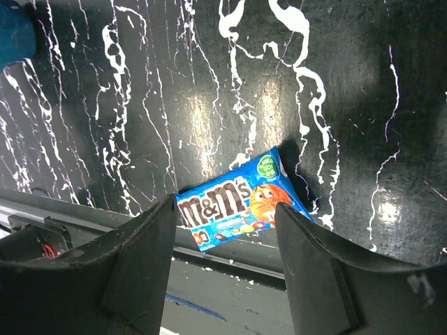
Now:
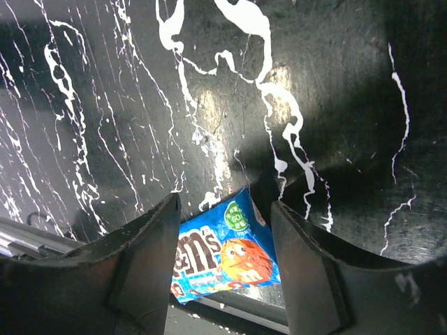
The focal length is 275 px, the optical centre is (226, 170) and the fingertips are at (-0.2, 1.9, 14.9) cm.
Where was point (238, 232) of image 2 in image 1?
[268, 178]
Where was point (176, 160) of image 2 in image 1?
[215, 126]
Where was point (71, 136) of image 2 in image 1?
[112, 106]
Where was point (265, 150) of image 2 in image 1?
[293, 118]
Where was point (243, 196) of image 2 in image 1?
[272, 153]
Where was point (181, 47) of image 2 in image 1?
[236, 37]
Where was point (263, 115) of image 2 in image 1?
[295, 91]
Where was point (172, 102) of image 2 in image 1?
[220, 78]
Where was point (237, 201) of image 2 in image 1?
[271, 153]
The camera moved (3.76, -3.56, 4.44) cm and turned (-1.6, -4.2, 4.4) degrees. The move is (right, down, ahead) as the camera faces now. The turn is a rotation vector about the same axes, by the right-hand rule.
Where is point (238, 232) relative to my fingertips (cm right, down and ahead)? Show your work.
Same point in image 1: (268, 178)
Lens distortion: small
Without the rotation = (268, 178) rotated by (1.6, 4.2, -4.4) degrees = (289, 166)
Disparity in y = 166 − 232 = -66 px
Pixels from centre = 166 − 170 = -4 px
Depth = (focal length × move down − pixels from centre × move ahead) ÷ disparity = (275 × (-3.56) − (-4) × 4.44) ÷ (-66) = (-979 − (-17.76)) ÷ (-66) = -961.24 ÷ (-66) = 14.6 cm
Right of the camera = (x − centre x) × depth ÷ focal length = (238 − 226) × 14.6 ÷ 275 = 0.6 cm
Down from the camera = (y − centre y) × depth ÷ focal length = (232 − 170) × 14.6 ÷ 275 = 3.3 cm
Offset = (right, down, depth) − fingertips = (0.6, 3.3, 14.6) − (-0.2, 1.9, 14.9) = (0.8, 1.4, -0.3) cm
Between the fingers? yes
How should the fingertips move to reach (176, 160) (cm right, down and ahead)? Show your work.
Same point in image 1: (215, 126)
Lens distortion: small
Without the rotation = (215, 126) rotated by (1.6, 4.2, -4.4) degrees = (231, 118)
Disparity in x = 231 − 176 = 55 px
Pixels from centre = 231 − 226 = 5 px
Depth = (focal length × move right − pixels from centre × move ahead) ÷ disparity = (275 × 3.76 − 5 × 4.44) ÷ 55 = (1034 − 22.2) ÷ 55 = 1011.8 ÷ 55 = 18.4 cm
Right of the camera = (x − centre x) × depth ÷ focal length = (176 − 226) × 18.4 ÷ 275 = -3.3 cm
Down from the camera = (y − centre y) × depth ÷ focal length = (160 − 170) × 18.4 ÷ 275 = -0.7 cm
Offset = (right, down, depth) − fingertips = (-3.3, -0.7, 18.4) − (-0.2, 1.9, 14.9) = (-3.1, -2.6, 3.5) cm
Between the fingers? no
